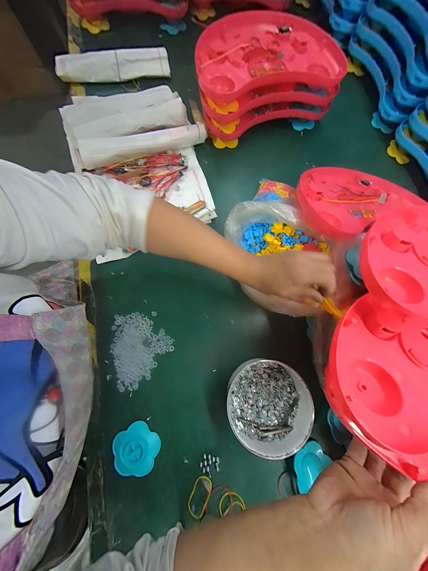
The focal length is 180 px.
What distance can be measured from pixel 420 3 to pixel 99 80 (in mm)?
796

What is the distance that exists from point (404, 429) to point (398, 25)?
2.783 feet

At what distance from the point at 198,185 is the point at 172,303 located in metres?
0.284

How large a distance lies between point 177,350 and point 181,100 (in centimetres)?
60.7

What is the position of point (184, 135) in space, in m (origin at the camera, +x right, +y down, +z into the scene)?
(-0.073, -0.368, 0.448)

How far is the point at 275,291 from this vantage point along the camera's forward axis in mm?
279

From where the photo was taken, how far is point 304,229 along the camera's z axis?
14.48 inches

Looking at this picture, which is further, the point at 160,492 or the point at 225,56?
the point at 225,56

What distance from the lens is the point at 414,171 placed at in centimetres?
48.0

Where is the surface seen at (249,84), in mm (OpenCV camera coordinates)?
(73, -412, 374)

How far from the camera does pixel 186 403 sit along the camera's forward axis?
1.142 ft

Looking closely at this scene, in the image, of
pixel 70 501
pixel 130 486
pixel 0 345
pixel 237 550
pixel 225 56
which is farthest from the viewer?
pixel 70 501

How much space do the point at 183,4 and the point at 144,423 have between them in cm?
116.7

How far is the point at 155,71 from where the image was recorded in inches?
21.51

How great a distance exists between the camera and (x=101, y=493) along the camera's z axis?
0.991 feet

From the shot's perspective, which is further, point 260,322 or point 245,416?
point 260,322

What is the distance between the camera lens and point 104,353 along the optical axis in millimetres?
353

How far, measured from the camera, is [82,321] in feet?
0.842

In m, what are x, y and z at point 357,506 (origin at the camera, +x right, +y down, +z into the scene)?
(0.142, 0.218, 0.180)

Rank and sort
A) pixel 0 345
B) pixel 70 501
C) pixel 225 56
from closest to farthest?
1. pixel 0 345
2. pixel 225 56
3. pixel 70 501

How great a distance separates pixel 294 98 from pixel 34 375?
27.35 inches

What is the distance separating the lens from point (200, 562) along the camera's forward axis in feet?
0.646

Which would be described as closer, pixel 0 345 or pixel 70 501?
pixel 0 345
